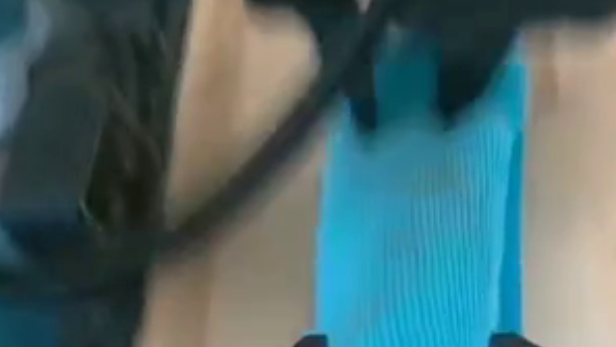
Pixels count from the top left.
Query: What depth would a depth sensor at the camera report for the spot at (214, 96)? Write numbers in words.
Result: twenty-six centimetres
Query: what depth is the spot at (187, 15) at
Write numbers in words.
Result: twenty-nine centimetres
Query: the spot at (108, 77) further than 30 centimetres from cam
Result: no
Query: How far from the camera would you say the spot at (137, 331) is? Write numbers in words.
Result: twenty-one centimetres
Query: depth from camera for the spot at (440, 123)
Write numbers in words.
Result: twenty-three centimetres
